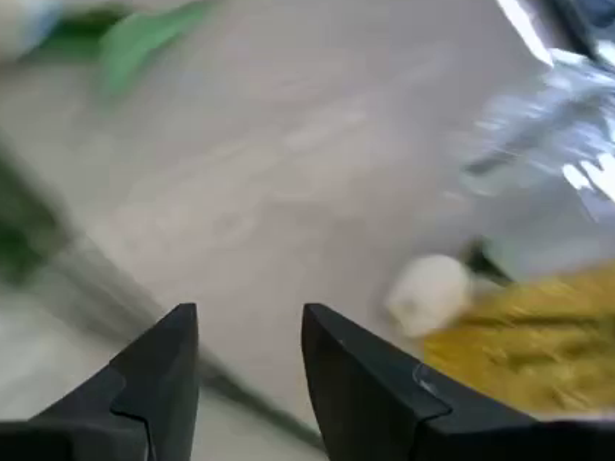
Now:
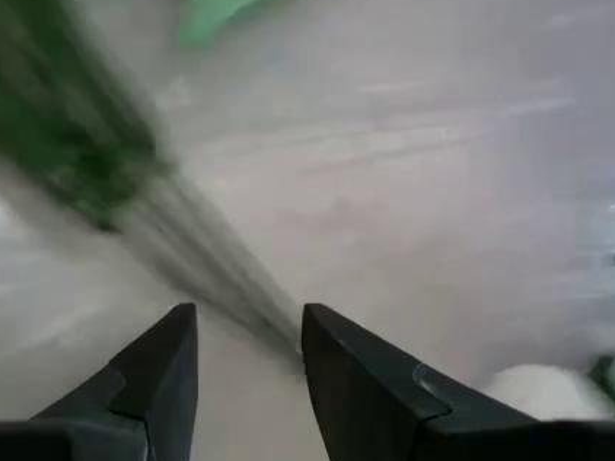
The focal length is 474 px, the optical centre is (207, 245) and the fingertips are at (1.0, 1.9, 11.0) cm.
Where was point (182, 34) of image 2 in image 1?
[100, 92]
